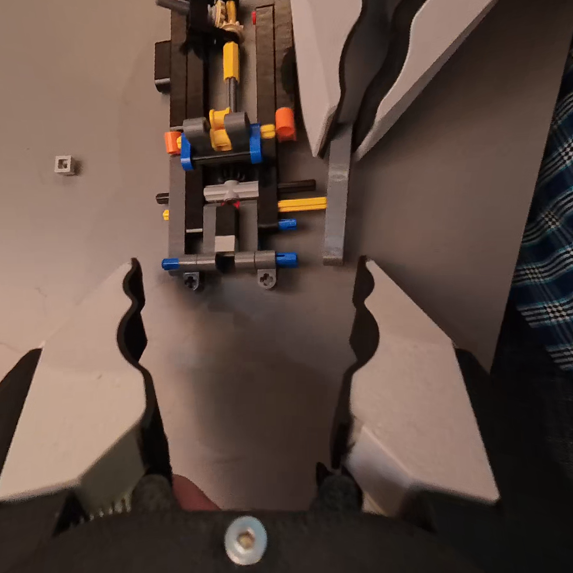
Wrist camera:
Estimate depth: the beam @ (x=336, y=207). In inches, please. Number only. 5.7
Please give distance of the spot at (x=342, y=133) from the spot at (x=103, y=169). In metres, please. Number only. 0.111
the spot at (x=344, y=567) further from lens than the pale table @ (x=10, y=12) No
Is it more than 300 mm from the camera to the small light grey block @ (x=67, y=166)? No
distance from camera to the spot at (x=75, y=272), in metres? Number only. 0.157
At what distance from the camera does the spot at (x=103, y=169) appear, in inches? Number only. 6.4
